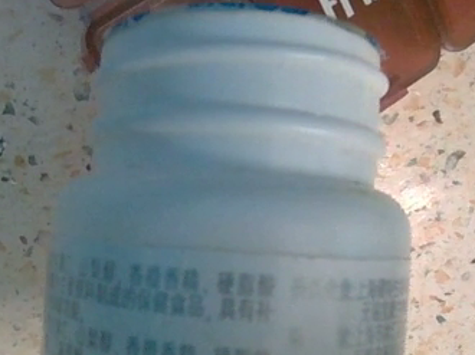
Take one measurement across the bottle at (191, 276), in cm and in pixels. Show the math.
True size ≈ 4.1 cm
Opposite edges: (49, 268), (407, 290)
Size in the image = √((407 − 49)² + (290 − 268)²) = 359 px
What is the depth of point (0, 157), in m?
0.108
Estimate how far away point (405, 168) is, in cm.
13.2
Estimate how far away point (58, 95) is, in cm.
10.8
